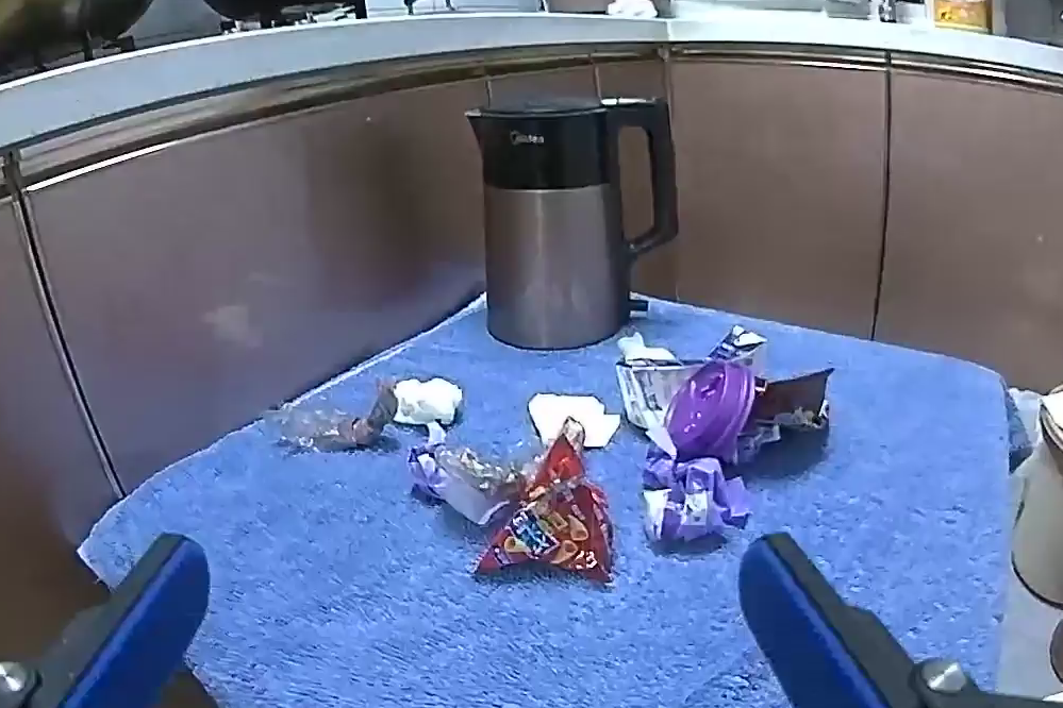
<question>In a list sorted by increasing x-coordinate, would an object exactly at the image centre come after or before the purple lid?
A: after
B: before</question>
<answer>B: before</answer>
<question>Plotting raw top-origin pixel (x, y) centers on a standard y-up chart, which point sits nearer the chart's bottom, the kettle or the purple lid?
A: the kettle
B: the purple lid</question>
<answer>A: the kettle</answer>
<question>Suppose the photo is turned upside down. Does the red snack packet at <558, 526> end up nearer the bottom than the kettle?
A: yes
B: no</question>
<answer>B: no</answer>
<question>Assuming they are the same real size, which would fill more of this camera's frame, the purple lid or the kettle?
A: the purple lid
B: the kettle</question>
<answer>A: the purple lid</answer>
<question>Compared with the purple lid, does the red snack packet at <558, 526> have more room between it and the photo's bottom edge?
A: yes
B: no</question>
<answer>B: no</answer>
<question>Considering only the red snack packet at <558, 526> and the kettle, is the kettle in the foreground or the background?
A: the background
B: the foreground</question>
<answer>A: the background</answer>
